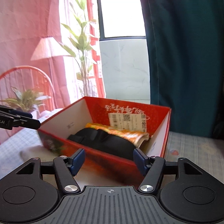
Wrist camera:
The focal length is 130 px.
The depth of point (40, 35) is 52 centimetres.
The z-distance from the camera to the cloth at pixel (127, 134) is 34 centimetres.
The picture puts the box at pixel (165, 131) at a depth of 26 centimetres.
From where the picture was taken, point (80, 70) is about 87 centimetres away.
